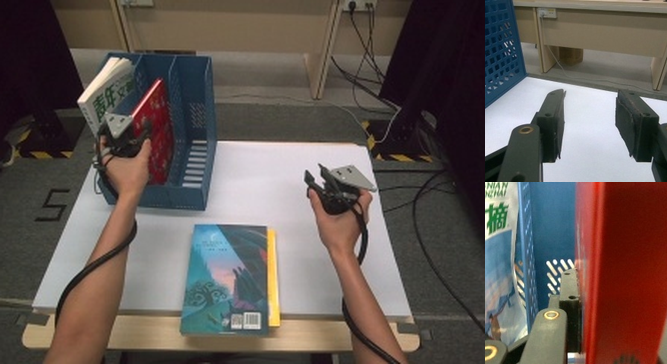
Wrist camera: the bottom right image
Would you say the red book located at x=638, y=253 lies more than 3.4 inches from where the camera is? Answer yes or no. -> No.
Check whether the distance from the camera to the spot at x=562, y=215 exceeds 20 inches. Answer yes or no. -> No.
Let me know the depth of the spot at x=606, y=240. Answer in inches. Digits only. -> 1.5
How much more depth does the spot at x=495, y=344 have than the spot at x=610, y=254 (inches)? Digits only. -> 0.8
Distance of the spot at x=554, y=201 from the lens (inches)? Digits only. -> 9.4
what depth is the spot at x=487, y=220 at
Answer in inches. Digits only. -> 7.5
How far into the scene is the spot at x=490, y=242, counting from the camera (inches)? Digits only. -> 8.0
